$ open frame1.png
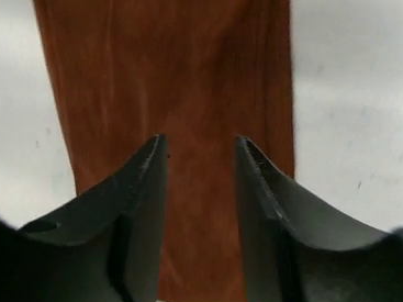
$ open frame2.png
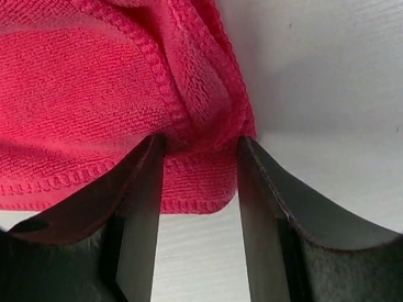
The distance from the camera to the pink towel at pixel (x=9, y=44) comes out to 0.148 m.
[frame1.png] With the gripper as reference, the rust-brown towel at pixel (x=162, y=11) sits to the left.
